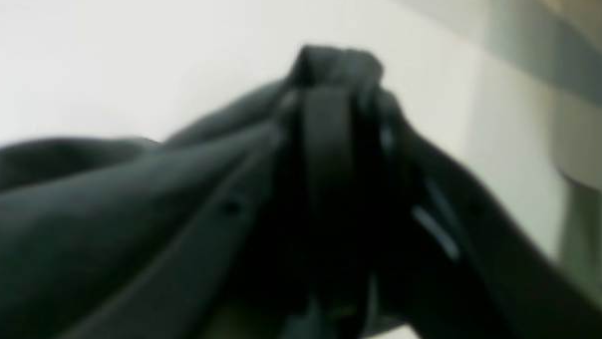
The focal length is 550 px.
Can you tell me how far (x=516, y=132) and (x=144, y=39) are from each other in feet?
1.183

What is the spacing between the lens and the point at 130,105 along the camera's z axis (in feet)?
1.421

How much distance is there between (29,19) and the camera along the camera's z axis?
0.436m

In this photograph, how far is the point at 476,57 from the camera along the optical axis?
0.563m

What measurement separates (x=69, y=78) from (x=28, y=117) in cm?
4.2

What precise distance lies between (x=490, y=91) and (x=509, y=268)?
51.8cm

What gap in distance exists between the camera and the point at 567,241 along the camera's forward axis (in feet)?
1.627

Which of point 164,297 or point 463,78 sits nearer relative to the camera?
point 164,297

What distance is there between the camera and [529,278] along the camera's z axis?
6.7 cm

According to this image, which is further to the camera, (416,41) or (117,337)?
(416,41)

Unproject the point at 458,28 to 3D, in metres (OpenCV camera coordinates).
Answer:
(0.171, -0.152, 0.572)

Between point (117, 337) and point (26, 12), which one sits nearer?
point (117, 337)

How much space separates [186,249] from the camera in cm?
7.9

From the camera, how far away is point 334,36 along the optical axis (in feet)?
1.698

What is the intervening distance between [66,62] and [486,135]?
374mm

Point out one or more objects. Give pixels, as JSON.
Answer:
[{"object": "t-shirt", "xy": [37, 224]}]

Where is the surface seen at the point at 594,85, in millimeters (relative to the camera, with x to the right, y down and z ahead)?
(338, -97, 594)

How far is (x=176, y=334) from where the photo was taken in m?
0.063
